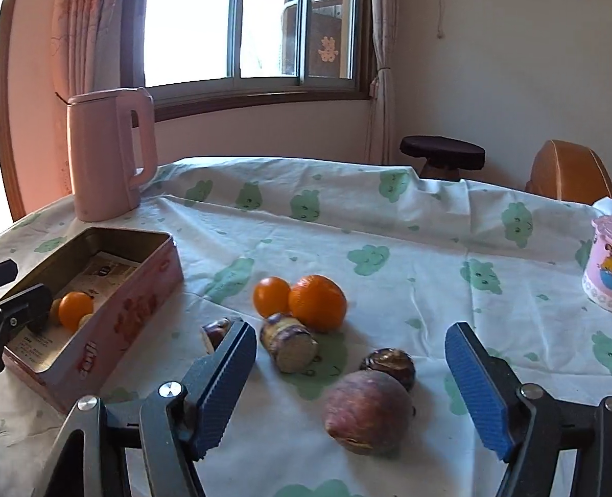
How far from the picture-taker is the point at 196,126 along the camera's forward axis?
128.3cm

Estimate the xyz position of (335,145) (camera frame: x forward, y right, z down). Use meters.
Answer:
(2.069, 0.191, -0.708)

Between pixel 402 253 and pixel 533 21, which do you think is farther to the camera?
pixel 533 21

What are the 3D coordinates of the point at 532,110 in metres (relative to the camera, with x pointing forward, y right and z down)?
(1.661, 1.600, -1.014)

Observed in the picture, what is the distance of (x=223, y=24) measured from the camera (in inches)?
49.03

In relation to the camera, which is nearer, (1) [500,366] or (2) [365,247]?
(1) [500,366]

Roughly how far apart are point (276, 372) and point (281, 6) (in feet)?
6.42

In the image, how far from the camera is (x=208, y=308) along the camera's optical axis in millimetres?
270

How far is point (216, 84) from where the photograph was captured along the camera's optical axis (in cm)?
132.9

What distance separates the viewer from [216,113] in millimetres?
1329

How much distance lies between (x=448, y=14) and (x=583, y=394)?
264.7 cm

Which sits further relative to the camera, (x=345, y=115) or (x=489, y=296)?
(x=345, y=115)

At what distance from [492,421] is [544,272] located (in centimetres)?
32.5

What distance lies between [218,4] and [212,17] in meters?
0.08

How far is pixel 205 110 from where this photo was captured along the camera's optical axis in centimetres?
128.2

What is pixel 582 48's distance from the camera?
1181 mm

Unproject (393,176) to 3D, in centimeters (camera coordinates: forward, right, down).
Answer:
(41.5, 12.0, -10.0)

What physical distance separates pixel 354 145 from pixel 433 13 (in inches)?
52.03

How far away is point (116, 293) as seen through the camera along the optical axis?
21.5cm

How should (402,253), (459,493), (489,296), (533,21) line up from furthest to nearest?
(533,21)
(402,253)
(489,296)
(459,493)

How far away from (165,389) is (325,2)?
7.697 ft

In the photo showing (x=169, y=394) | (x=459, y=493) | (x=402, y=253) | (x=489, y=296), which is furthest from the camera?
(x=402, y=253)

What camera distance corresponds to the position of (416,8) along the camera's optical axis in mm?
1866
